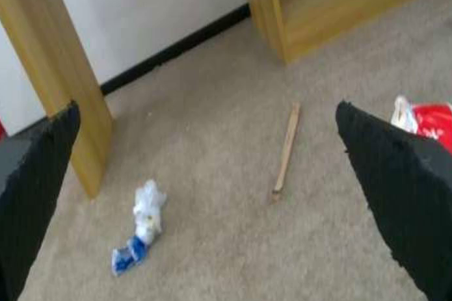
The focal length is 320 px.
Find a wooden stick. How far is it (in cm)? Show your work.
Location: (292, 123)
Edges: (274, 201), (297, 103)
Size in the image = sqrt((297 - 274)**2 + (201 - 103)**2) = 101 px
Actual size ~ 24.8 cm
Distance = focal length * actual size / size in the image = 320 * 24.8 / 101 = 78.6 cm
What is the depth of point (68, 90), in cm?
96.8
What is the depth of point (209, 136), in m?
0.924
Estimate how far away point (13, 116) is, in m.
1.551
